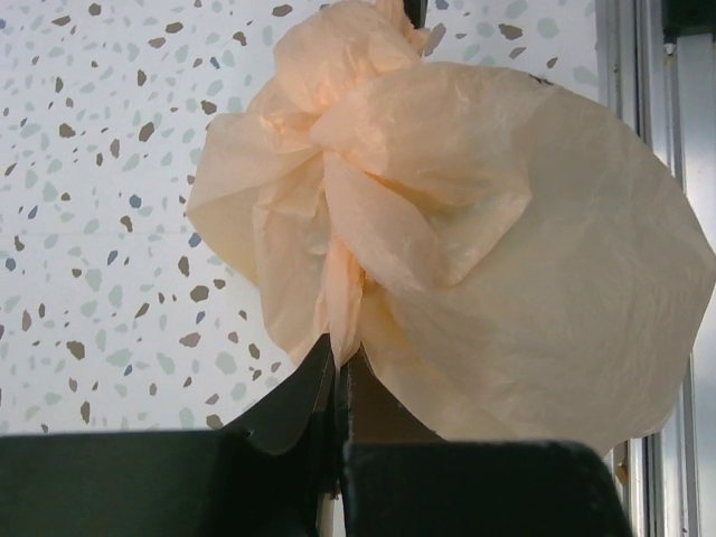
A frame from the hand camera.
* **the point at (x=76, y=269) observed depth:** 0.420 m
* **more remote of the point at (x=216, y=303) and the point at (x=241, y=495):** the point at (x=216, y=303)
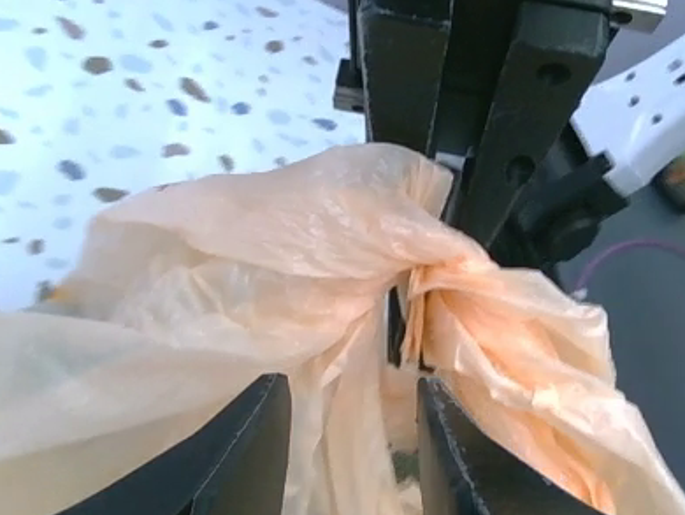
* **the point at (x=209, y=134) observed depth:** 0.497 m
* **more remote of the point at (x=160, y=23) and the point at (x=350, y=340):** the point at (x=160, y=23)
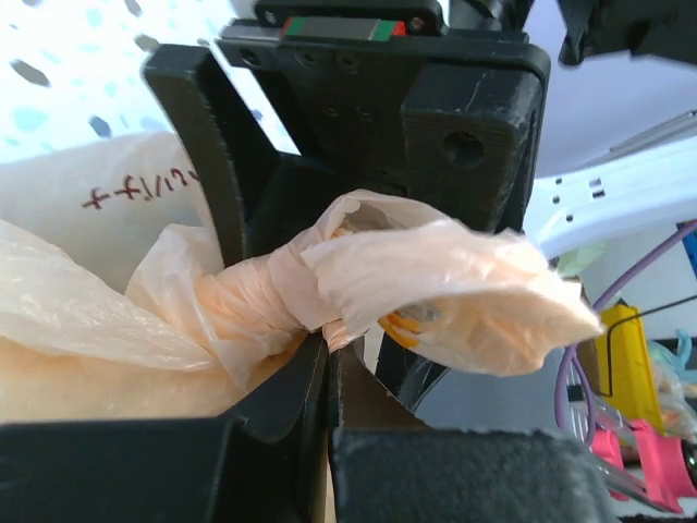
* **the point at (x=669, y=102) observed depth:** 0.575 m
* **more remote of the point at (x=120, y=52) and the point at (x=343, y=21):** the point at (x=120, y=52)
